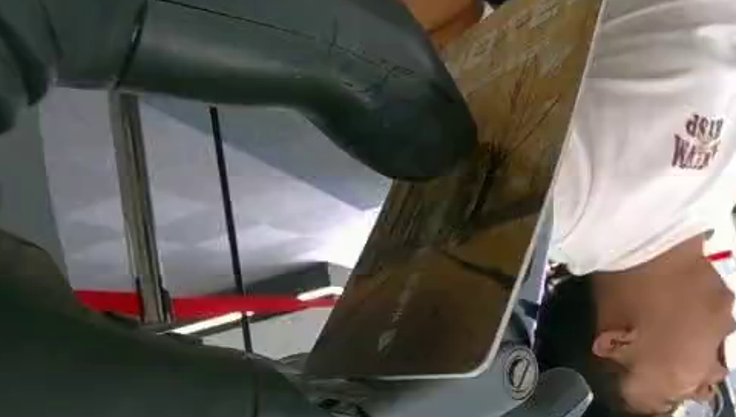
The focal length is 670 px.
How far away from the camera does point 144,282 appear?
4.797 feet

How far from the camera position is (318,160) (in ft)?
11.352

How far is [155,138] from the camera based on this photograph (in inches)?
110.79

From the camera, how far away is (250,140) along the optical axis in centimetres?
303.4
